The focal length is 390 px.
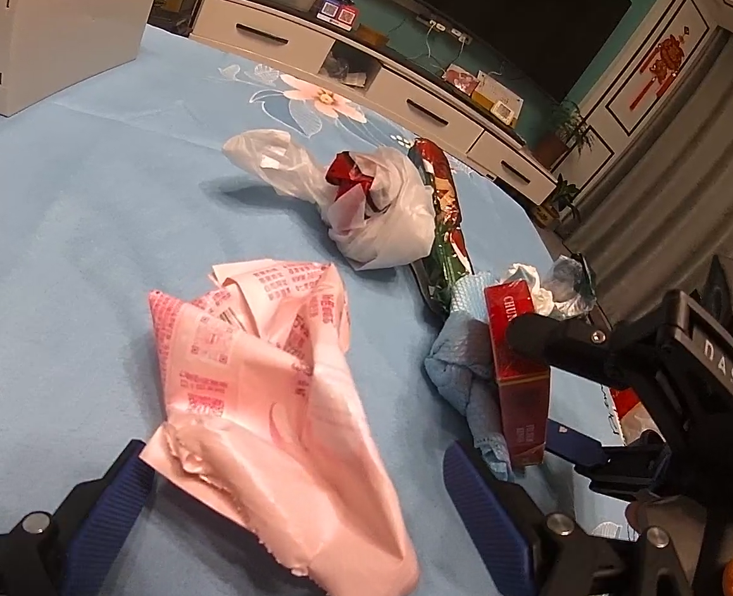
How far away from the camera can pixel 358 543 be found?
80 mm

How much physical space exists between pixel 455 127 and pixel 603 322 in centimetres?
136.6

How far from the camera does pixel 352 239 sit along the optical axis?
0.214 metres

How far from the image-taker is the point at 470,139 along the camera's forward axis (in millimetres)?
1821

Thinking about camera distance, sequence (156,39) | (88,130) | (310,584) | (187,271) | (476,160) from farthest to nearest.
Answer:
(476,160) > (156,39) > (88,130) > (187,271) > (310,584)

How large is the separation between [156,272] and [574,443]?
0.779 feet

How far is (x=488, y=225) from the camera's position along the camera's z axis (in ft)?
1.373

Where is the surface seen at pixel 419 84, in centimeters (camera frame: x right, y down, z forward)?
(28.0, -98.4, 160.4)

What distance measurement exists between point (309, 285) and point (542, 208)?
2543 mm

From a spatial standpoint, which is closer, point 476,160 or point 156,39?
point 156,39

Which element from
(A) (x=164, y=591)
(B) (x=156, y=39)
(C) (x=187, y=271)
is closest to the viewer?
(A) (x=164, y=591)

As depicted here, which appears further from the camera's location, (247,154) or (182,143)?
(182,143)

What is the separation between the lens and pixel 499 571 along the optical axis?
0.234ft

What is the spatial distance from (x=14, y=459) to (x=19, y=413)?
1.7 cm

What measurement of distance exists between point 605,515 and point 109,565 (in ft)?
1.047

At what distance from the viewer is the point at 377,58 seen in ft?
4.960

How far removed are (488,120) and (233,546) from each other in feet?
6.672

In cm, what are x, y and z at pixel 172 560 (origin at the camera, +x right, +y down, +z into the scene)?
(-5.6, 8.0, 8.8)

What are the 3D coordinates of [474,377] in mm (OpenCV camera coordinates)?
(56, 39, 191)

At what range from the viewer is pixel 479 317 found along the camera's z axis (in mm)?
212

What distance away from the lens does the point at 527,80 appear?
1838 millimetres

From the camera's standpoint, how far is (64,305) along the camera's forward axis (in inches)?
4.65

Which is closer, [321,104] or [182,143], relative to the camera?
[182,143]
